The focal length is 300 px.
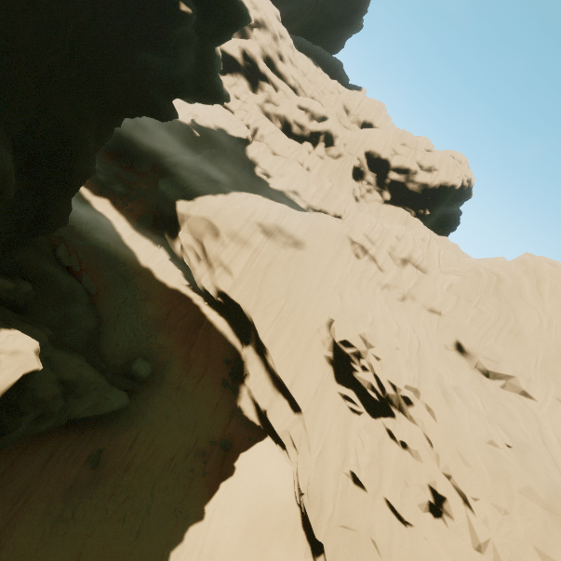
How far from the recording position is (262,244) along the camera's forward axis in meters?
25.0

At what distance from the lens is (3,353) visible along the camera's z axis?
7334 mm

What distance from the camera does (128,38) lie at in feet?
39.4

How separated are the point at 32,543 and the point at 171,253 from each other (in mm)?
20853

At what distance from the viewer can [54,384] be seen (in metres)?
12.6

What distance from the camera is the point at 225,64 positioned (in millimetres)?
34256

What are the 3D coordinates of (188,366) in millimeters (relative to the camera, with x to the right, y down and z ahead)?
(-6571, 6087, 20952)

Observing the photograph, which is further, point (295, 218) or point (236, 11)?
point (295, 218)

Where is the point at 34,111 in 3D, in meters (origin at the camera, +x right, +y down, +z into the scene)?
(-9.33, -6.42, 11.18)

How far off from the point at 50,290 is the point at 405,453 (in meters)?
21.6

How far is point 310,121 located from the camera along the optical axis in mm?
35224

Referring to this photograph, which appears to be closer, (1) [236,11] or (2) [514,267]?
(1) [236,11]

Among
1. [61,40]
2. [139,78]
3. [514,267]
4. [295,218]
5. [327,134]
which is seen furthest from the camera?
[327,134]

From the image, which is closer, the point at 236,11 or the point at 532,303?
the point at 236,11

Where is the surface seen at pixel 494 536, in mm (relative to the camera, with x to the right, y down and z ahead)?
(9581, 11475, 13399)

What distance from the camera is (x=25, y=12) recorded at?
1030cm

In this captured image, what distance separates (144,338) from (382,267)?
19.5 m

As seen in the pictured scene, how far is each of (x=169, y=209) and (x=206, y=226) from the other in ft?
15.3

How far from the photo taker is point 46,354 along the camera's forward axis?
42.8 feet

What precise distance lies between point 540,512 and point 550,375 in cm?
969

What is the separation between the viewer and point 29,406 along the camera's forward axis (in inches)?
360

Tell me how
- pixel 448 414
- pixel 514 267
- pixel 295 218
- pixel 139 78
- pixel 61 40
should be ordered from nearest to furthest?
pixel 61 40 < pixel 139 78 < pixel 448 414 < pixel 295 218 < pixel 514 267

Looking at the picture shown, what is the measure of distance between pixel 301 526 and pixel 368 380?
8817 millimetres
